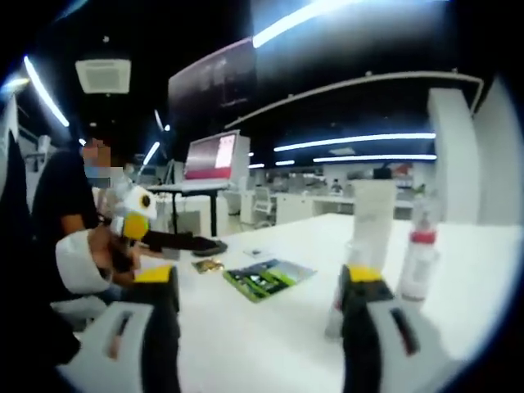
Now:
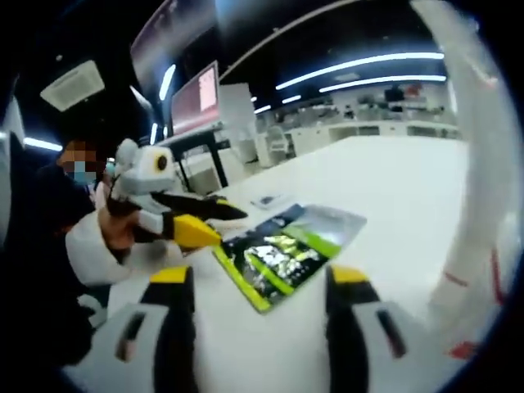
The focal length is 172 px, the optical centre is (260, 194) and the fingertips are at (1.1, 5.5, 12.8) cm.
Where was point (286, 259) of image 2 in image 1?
[267, 283]
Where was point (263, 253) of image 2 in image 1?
[253, 279]
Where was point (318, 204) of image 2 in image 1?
[291, 261]
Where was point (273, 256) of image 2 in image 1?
[260, 280]
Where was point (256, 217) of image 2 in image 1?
[247, 261]
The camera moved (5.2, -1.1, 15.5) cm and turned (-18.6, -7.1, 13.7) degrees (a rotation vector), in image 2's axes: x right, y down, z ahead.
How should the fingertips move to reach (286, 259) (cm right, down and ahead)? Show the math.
Same point in image 1: (267, 283)
Lens distortion: too large to triangulate
Estimated depth ≈ 16.6 cm
Right of the camera ≈ 2.7 cm
Down from the camera ≈ 6.7 cm
From the fingertips = (right, down, depth) - fingertips = (2.7, 6.7, 16.6) - (1.1, 5.5, 12.8) = (1.6, 1.2, 3.8) cm
Between the fingers? no
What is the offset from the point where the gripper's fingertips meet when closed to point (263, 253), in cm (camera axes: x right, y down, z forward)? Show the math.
Same point in image 1: (253, 279)
Lens distortion: too large to triangulate
Estimated depth ≈ 18.5 cm
Right of the camera ≈ 0.3 cm
Down from the camera ≈ 6.6 cm
From the fingertips = (right, down, depth) - fingertips = (0.3, 6.6, 18.5) - (1.1, 5.5, 12.8) = (-0.8, 1.1, 5.7) cm
Between the fingers? no
